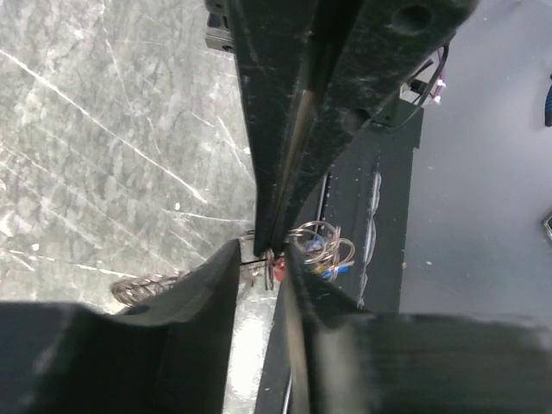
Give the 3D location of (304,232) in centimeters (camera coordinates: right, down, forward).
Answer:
(3.5, 2.8, 40.1)

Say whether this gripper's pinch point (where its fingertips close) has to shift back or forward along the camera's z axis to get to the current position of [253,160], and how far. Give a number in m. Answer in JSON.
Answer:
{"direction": "back", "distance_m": 0.036}

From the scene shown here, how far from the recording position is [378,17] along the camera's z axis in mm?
69

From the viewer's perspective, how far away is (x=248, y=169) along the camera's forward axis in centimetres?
40.7

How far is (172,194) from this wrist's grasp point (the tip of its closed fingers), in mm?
255

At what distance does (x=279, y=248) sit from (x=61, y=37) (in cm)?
40.0

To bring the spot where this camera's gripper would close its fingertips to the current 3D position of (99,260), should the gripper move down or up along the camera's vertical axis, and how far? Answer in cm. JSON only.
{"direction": "down", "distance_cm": 3.6}

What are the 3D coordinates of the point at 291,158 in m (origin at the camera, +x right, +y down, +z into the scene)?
(0.005, -0.017, 0.114)

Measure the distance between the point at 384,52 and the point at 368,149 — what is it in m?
0.390

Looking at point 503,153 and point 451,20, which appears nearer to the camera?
point 451,20

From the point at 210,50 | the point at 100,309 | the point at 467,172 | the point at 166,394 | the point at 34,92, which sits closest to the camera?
the point at 166,394

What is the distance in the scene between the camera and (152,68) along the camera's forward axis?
1.310 feet

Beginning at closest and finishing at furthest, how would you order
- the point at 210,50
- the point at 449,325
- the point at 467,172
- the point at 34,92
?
the point at 449,325
the point at 34,92
the point at 210,50
the point at 467,172

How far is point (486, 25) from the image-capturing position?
0.560 metres

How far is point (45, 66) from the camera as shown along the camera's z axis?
0.368 m

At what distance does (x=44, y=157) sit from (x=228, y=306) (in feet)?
1.103

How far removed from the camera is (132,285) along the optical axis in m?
0.346

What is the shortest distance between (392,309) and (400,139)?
22.8 centimetres

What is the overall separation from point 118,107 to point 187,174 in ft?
0.357

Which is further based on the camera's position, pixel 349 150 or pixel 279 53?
pixel 349 150

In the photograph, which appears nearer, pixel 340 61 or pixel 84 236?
pixel 340 61

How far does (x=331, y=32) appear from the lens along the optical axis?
0.080 m

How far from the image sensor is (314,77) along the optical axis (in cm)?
9.2

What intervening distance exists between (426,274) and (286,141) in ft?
1.307

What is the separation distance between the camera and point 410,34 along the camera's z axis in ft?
0.233

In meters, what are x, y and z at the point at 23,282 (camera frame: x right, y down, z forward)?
(-0.245, 0.071, 0.325)

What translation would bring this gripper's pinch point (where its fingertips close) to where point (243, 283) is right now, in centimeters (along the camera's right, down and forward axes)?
(-2.9, 6.5, 23.0)
